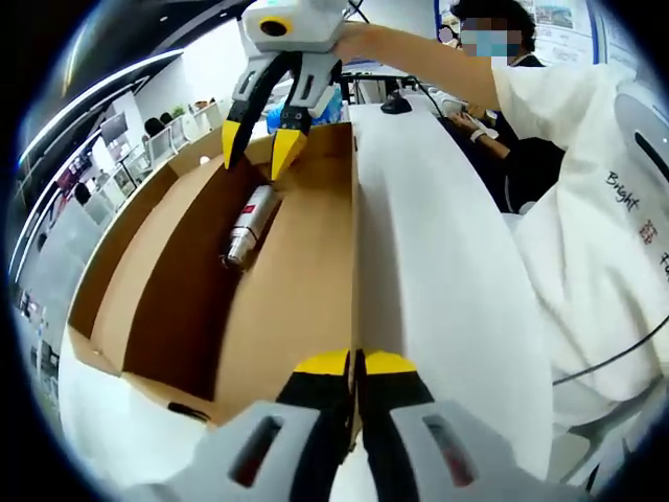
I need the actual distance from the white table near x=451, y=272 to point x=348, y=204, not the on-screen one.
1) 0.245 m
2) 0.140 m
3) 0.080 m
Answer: 2
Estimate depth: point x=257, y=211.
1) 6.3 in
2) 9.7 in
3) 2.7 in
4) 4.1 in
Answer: 2
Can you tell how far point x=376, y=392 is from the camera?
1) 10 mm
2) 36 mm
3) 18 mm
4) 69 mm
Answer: 4
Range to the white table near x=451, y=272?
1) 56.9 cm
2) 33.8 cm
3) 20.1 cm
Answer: 3
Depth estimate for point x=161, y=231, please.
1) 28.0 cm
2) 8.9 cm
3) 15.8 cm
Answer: 3
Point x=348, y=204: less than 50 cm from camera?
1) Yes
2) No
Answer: 1
